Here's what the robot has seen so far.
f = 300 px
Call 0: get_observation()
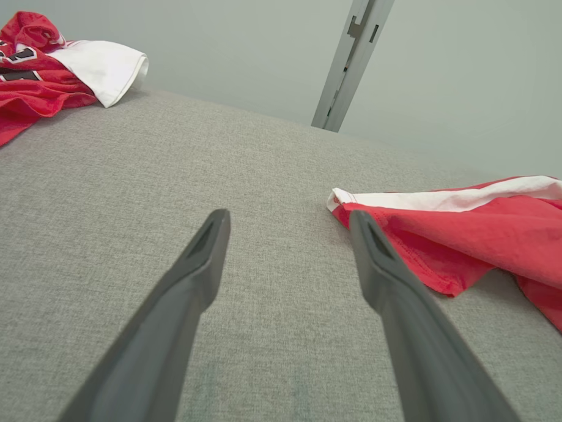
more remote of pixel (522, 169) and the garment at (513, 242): Pixel (522, 169).
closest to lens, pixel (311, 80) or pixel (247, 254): Pixel (247, 254).
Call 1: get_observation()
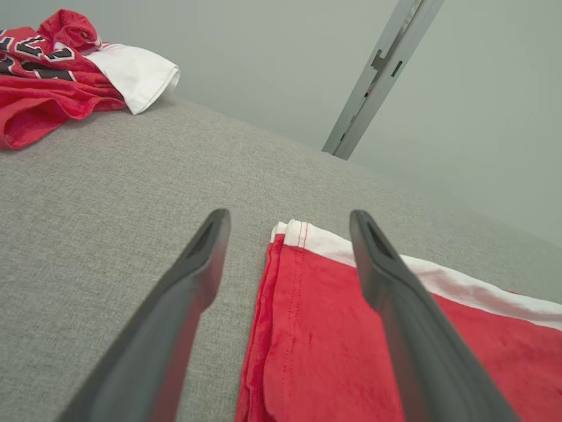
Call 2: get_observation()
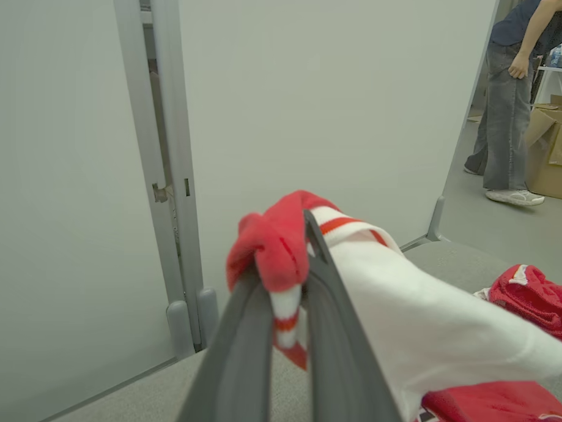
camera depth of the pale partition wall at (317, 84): 59.8 centimeters.
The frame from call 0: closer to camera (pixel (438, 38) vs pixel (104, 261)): Pixel (104, 261).
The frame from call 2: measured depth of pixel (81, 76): 39.1 centimeters.
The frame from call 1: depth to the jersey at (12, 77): 25.7 centimeters.
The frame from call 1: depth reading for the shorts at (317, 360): 18.4 centimeters.
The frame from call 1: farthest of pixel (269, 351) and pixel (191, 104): Pixel (191, 104).
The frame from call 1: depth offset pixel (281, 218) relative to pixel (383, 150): -48.7 centimeters.
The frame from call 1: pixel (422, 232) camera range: 35.7 centimeters.
